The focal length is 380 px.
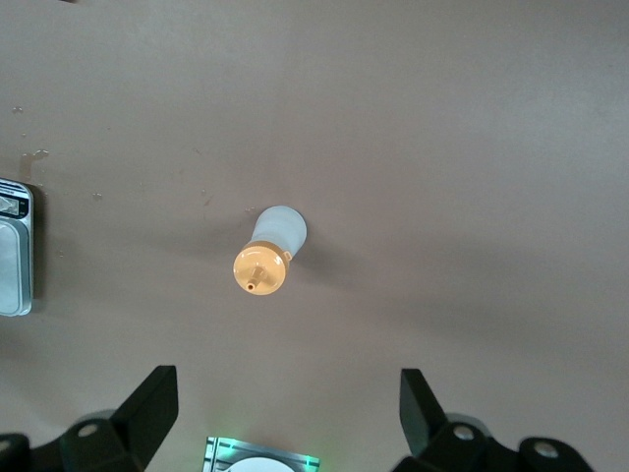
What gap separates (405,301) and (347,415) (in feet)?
0.72

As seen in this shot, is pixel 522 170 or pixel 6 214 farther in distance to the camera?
pixel 6 214

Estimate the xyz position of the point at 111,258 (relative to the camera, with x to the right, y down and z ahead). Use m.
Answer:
(-0.302, 0.030, 0.555)

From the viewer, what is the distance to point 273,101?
18.93 inches

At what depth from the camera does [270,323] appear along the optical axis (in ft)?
1.88

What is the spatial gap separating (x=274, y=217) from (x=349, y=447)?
0.42m

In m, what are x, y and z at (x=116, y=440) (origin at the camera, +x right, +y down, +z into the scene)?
(-0.056, 0.057, 0.105)

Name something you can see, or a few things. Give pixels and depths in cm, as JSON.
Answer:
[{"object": "bottle", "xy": [267, 253], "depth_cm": 37.3}]

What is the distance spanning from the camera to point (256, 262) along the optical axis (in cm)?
37.4

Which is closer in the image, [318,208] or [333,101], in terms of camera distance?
[333,101]

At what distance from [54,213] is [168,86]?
25.2 centimetres

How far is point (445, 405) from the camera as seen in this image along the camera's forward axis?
59.8cm

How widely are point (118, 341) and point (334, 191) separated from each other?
0.41m

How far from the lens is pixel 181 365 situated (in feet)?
1.98

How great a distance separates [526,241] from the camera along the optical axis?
20.28 inches

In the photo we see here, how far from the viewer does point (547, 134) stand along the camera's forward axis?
47.4 cm

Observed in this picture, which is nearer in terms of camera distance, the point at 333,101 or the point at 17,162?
the point at 333,101

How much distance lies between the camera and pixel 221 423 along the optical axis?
24.86 inches
